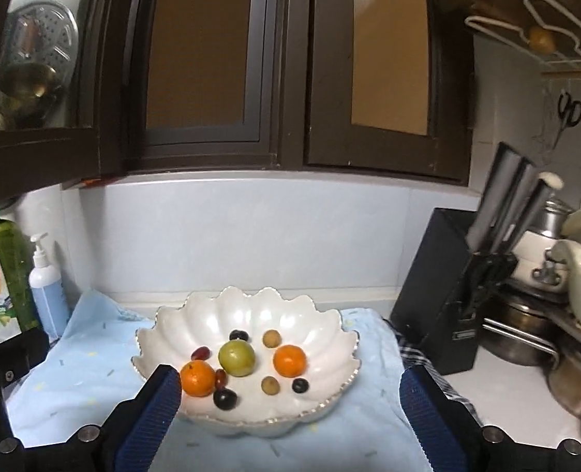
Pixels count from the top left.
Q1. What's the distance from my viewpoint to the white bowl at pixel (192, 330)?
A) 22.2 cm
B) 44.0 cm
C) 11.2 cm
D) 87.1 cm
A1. B

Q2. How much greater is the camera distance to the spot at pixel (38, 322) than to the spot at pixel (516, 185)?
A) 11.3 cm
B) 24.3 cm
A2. A

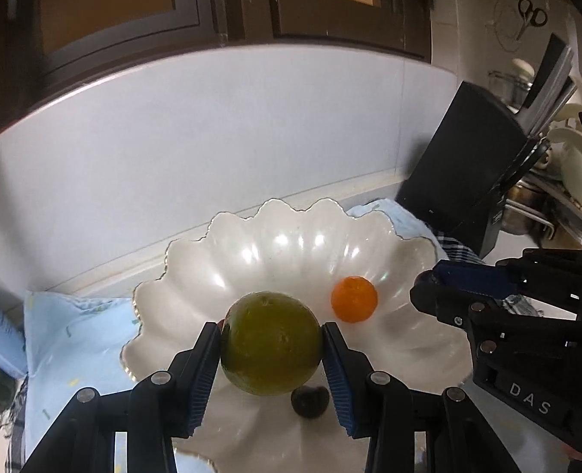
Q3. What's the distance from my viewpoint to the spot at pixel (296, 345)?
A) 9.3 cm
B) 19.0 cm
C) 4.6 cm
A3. A

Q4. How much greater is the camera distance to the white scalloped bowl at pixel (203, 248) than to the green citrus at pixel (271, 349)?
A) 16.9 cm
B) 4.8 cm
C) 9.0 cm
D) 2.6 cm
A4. A

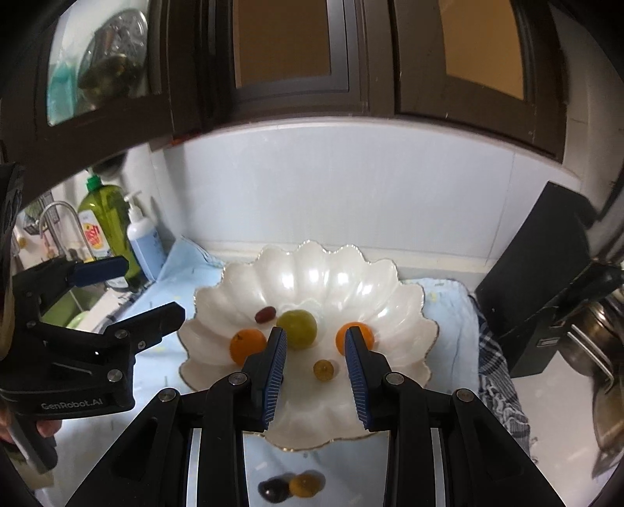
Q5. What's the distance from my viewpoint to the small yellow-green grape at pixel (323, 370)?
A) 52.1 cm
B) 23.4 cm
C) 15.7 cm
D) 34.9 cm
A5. B

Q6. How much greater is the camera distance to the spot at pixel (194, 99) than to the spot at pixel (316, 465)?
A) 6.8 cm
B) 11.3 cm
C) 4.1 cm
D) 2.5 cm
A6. B

